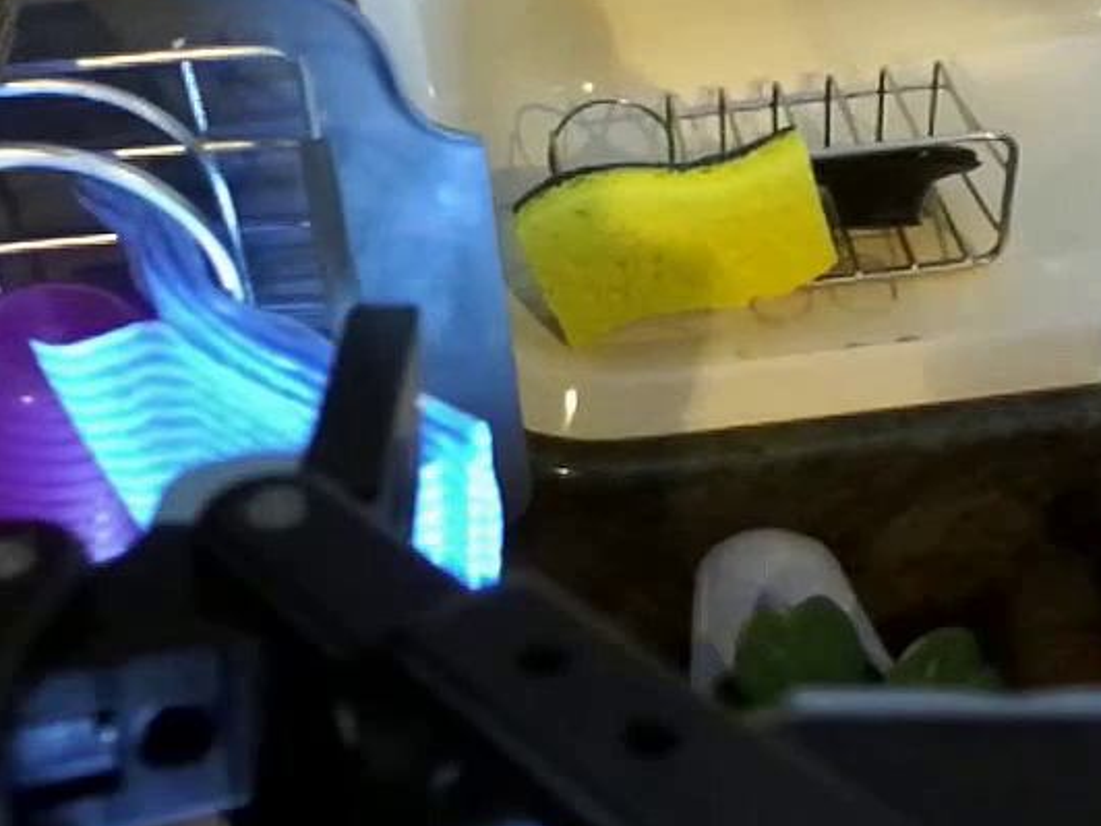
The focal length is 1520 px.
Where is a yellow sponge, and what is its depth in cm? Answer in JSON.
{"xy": [650, 241], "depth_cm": 59.1}
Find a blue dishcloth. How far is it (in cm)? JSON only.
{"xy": [189, 390], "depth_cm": 40.0}
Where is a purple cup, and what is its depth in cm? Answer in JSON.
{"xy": [15, 462], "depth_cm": 41.0}
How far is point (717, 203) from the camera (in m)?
0.584
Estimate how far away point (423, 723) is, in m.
0.089
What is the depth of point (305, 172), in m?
0.422
